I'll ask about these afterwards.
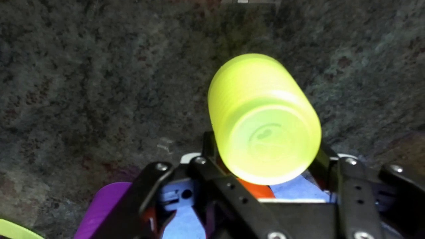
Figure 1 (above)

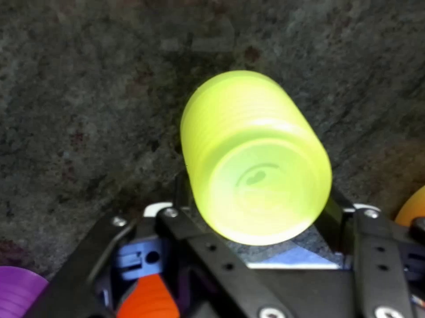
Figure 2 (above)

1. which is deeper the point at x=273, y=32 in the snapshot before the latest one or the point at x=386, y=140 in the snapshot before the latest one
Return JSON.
{"answer": "point at x=386, y=140 in the snapshot before the latest one"}
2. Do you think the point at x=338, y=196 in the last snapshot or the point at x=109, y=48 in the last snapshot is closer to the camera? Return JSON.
{"answer": "point at x=338, y=196 in the last snapshot"}
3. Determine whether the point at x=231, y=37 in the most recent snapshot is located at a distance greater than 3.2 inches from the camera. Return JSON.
{"answer": true}
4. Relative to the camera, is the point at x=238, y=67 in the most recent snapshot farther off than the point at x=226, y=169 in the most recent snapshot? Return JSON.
{"answer": true}
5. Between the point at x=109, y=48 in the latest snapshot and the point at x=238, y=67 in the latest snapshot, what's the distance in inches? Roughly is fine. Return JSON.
{"answer_in": 3}
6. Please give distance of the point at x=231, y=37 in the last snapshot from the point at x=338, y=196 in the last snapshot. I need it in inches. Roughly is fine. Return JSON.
{"answer_in": 5}
